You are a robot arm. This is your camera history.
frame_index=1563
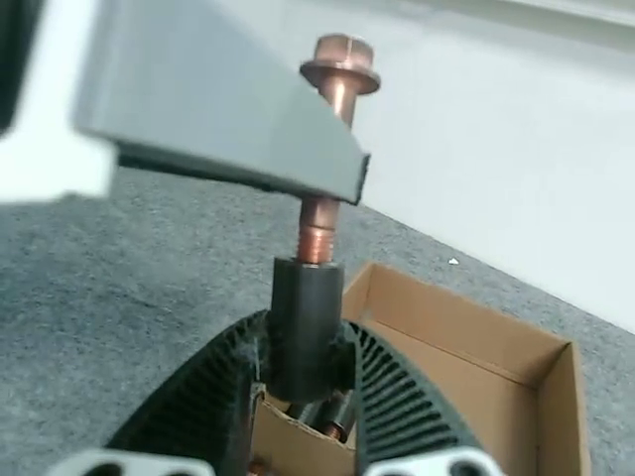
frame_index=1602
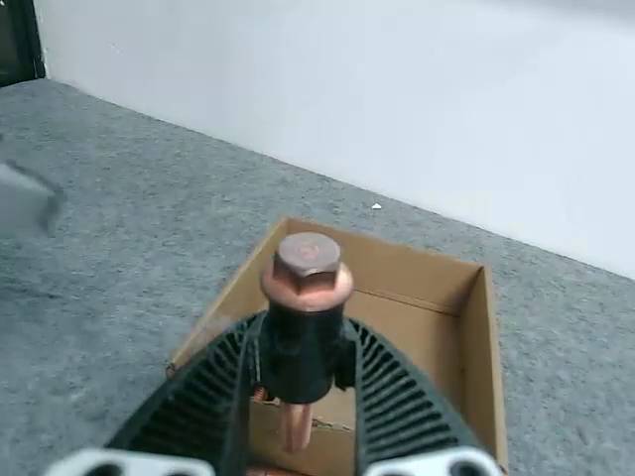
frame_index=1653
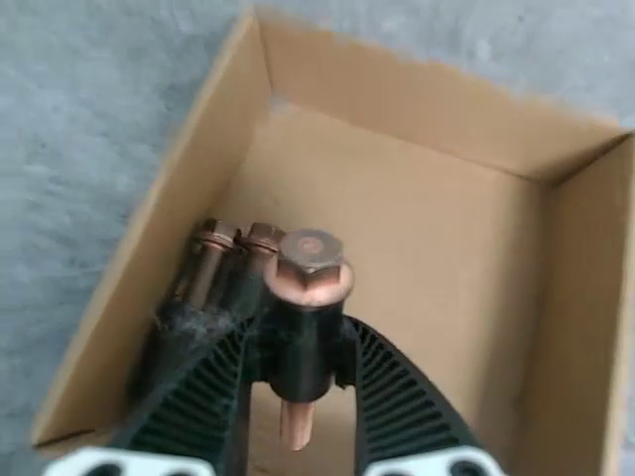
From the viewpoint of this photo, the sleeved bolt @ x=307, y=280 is 102mm away.
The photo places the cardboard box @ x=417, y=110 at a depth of 186mm.
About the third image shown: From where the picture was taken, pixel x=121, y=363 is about 147mm away.
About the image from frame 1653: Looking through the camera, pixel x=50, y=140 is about 196mm away.
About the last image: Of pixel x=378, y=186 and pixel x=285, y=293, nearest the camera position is pixel x=285, y=293.
